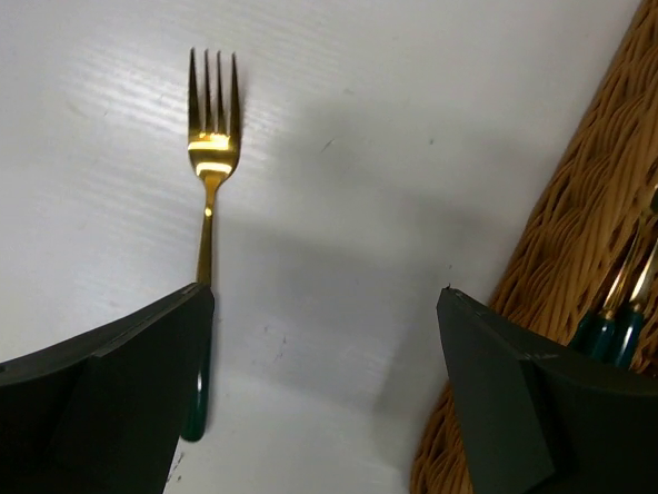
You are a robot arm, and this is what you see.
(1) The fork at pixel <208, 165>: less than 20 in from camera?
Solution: yes
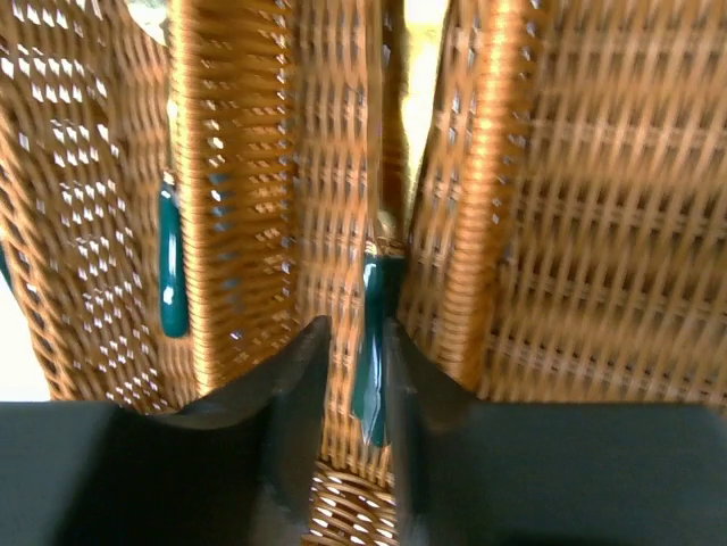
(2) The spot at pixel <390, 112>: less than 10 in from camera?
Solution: yes
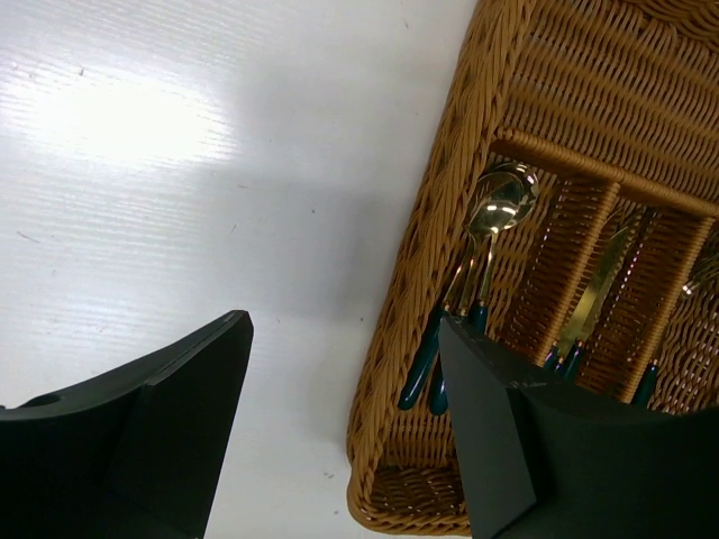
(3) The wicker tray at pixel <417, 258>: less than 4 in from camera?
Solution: no
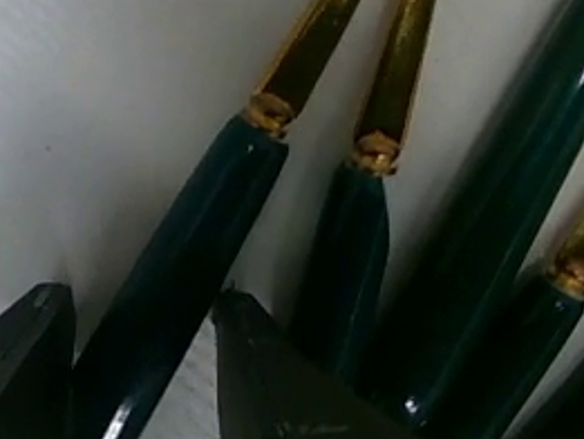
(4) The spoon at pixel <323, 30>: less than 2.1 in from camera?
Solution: no
